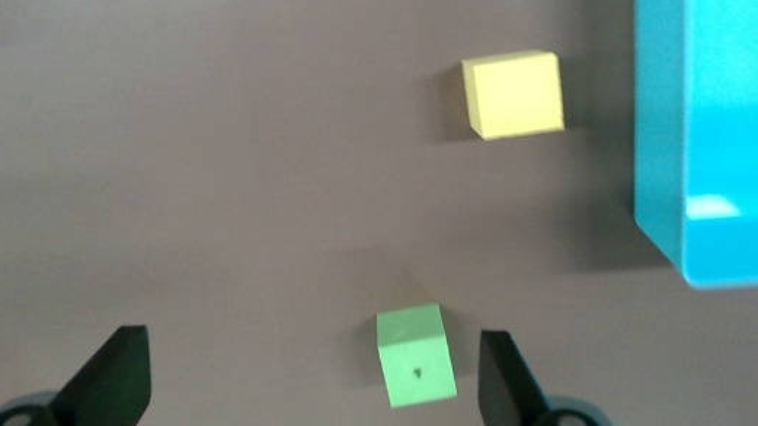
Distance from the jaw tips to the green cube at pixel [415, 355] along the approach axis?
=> 30.8 cm
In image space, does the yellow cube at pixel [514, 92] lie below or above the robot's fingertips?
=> above
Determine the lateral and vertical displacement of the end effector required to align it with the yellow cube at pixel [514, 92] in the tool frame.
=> right 13.5 cm; up 6.3 cm
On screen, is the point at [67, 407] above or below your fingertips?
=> below
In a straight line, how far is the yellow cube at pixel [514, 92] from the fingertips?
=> 31.8 cm
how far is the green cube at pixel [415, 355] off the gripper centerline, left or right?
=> right 6.4 cm
